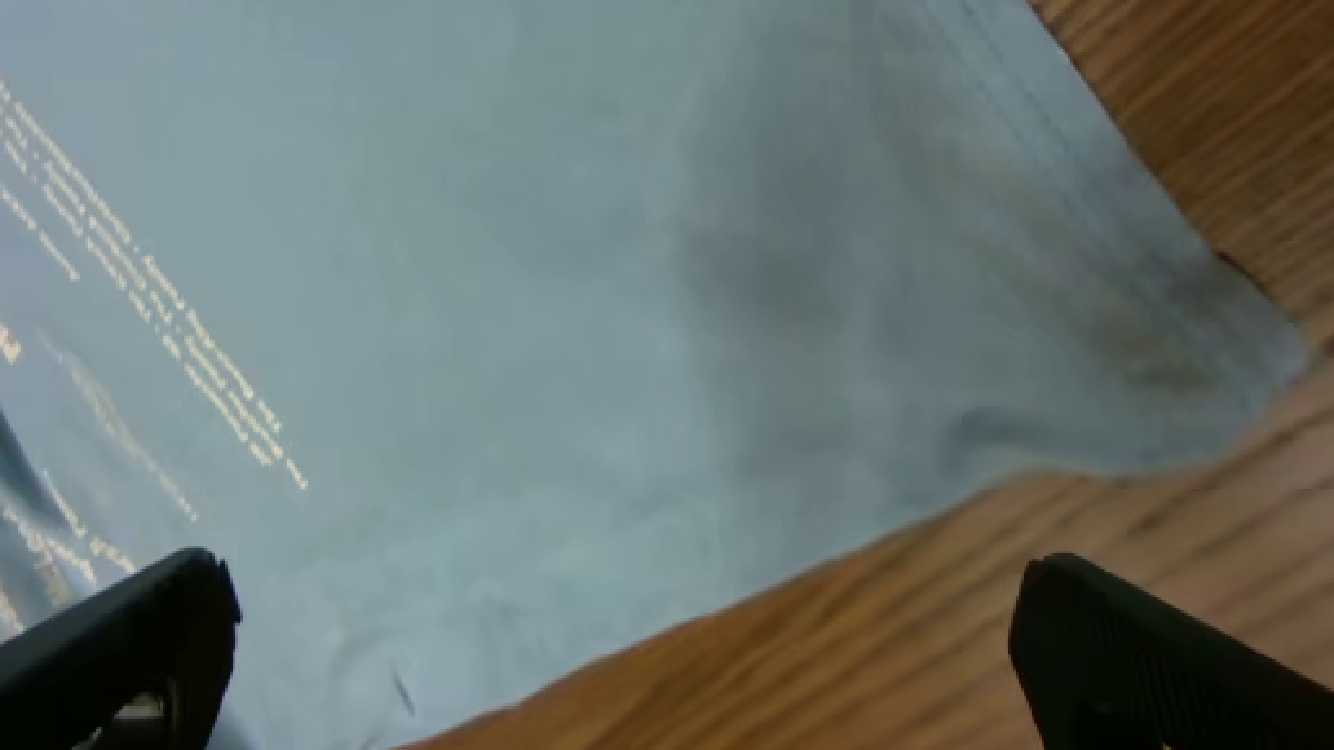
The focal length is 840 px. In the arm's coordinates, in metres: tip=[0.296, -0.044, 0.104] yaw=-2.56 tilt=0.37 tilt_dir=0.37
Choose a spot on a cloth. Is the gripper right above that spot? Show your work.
Cloth: pixel (531, 223)
Where the gripper would land: (802, 282)
Gap right in the image ≈ -0.070 m
Gap up in the image ≈ 0.006 m
Image right, in the arm's axes = (cos(yaw), sin(yaw)) = (cos(-2.56), sin(-2.56)) = (-0.836, -0.549)
Image up, in the arm's axes = (-sin(yaw), cos(yaw)) = (0.549, -0.836)
Move = gap right × image right + gap up × image up = -0.070 × (-0.836, -0.549) + 0.006 × (0.549, -0.836) = (0.062, 0.033) m
New position = tip + move = (0.296, -0.044) + (0.062, 0.033) = (0.358, -0.011) m
Length of the move = √(0.062² + 0.033²) = 0.070 m
Lined up (within 0.02 m)? 0.070 ≥ 0.02, so no
